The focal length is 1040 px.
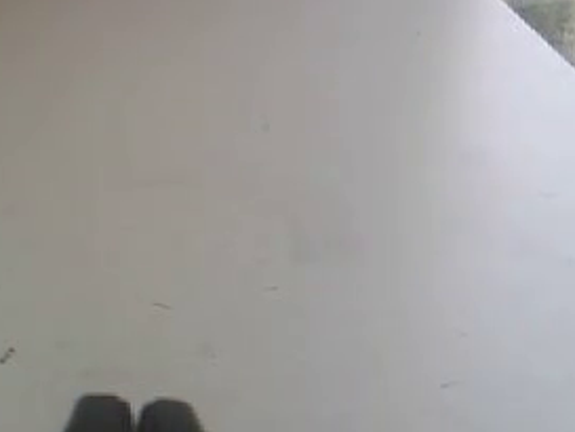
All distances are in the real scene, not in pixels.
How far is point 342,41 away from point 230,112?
7.8 cm

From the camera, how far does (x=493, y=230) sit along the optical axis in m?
0.386

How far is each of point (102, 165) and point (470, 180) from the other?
145mm

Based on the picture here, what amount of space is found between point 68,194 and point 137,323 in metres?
0.082

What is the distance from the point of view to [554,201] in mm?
399

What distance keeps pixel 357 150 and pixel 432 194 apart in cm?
4.0

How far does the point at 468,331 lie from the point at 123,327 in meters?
0.111

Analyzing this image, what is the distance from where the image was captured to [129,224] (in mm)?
390

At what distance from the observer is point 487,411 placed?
0.319 meters

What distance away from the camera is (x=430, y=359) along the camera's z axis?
33.5cm

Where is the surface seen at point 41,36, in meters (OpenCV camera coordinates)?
(-0.124, -0.091, 0.512)

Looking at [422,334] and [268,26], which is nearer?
[422,334]

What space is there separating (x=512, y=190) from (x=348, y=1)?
169 mm

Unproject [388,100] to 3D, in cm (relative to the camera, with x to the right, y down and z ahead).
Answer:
(4.3, -5.0, 45.7)

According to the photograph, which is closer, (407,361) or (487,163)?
(407,361)

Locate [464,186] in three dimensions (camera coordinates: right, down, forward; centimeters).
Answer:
(6.6, -1.1, 40.8)

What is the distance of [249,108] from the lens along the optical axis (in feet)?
1.488

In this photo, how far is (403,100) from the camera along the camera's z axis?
457 mm

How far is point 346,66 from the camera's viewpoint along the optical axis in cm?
48.1

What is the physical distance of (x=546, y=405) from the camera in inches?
12.63

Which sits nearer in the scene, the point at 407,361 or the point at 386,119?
the point at 407,361
